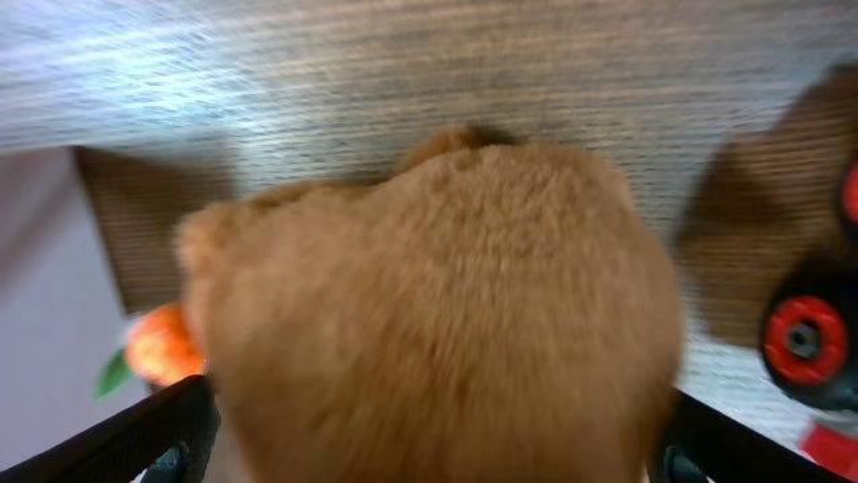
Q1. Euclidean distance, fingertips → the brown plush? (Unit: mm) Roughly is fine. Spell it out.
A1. Twenty-five millimetres.

